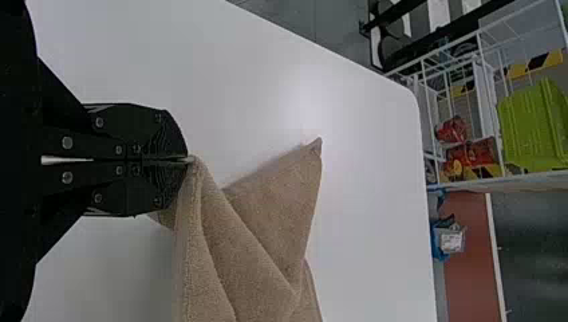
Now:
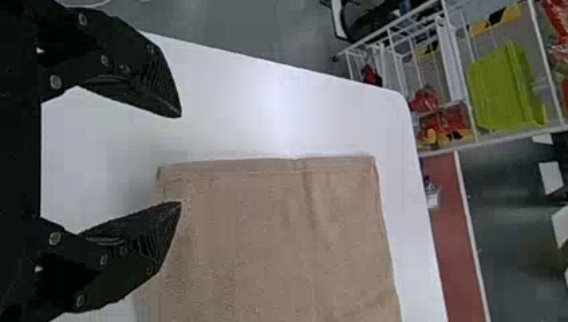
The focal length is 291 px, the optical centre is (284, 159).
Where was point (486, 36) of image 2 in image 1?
[524, 79]
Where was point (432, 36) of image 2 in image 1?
[468, 76]
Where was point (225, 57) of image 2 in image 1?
[250, 16]
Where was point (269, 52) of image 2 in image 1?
hidden
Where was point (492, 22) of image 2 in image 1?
[530, 66]
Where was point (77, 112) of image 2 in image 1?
[129, 22]
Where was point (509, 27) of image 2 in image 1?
[551, 72]
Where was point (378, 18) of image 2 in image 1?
[415, 52]
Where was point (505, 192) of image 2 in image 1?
[544, 253]
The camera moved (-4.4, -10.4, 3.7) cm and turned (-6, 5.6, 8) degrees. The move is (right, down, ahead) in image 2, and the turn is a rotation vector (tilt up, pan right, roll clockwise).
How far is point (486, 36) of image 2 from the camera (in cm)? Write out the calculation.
In image 1: (524, 79)
Lens distortion: small
With the camera's turn undone = (524, 79) rotated by (6, -5.6, -8) degrees = (473, 22)
Shift in y = 22 - 36 = -14 px
Pixels from centre = 22 - 159 = -137 px
Depth = (focal length * move down - pixels from centre * move ahead) / shift = (291 * (-10.4) - (-137) * 3.7) / (-14) = (-3026.4 - (-506.9)) / (-14) = -2519.5 / (-14) = 180.0 cm
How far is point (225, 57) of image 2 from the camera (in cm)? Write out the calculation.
In image 1: (250, 16)
Lens distortion: small
With the camera's turn undone = (250, 16) rotated by (6, -5.6, -8) degrees = (194, -19)
Shift in y = -19 - 57 = -76 px
Pixels from centre = -19 - 159 = -178 px
Depth = (focal length * move down - pixels from centre * move ahead) / shift = (291 * (-10.4) - (-178) * 3.7) / (-76) = (-3026.4 - (-658.6)) / (-76) = -2367.8 / (-76) = 31.2 cm
